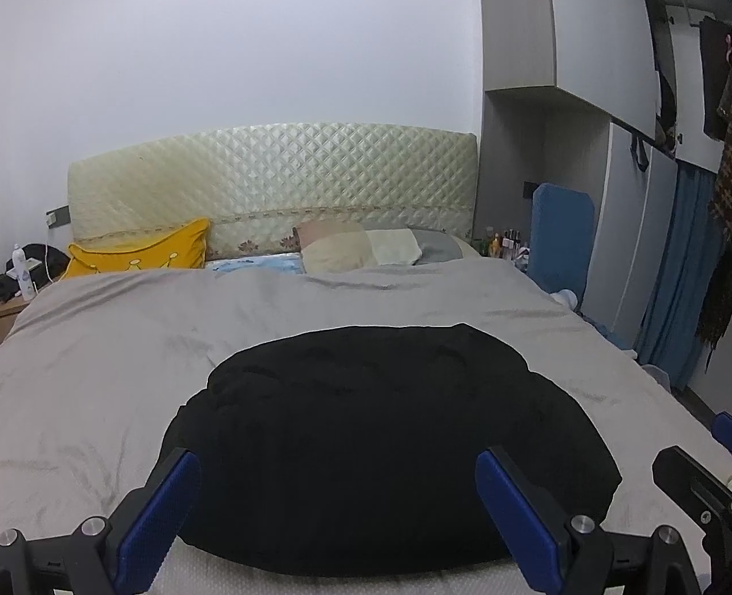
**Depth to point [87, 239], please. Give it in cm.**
107.5 centimeters.

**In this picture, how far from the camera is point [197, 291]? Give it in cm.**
88.6 centimeters.

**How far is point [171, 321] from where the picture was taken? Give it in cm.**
74.9 centimeters.

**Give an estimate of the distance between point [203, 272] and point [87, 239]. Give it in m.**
0.650 meters.

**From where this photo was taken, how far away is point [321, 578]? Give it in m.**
0.280 meters.

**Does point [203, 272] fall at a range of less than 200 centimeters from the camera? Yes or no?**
Yes.

